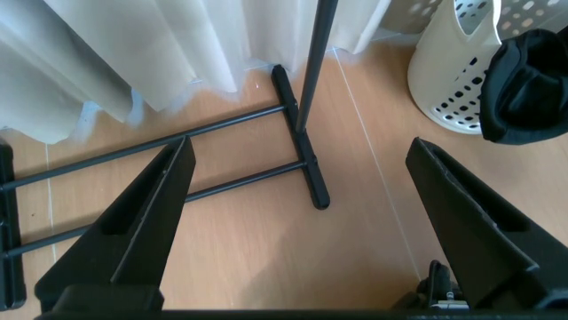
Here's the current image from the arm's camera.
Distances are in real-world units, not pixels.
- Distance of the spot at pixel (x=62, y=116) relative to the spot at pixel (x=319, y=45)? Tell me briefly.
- Roughly 25.1 in.
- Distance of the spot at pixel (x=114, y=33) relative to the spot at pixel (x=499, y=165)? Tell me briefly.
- Roughly 36.0 in.
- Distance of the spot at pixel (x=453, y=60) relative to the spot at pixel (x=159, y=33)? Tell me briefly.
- Roughly 22.7 in.
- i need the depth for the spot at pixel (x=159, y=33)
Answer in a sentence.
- The camera is 22.0 in from the spot at pixel (x=159, y=33).
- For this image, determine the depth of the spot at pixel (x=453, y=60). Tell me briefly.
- Looks like 22.6 in.
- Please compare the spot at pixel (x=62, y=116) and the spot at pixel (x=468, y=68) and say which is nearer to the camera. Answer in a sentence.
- The spot at pixel (x=468, y=68) is nearer the lens.
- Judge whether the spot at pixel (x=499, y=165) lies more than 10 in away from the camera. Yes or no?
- Yes.
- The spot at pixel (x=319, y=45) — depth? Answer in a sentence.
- It's 15.5 in away.
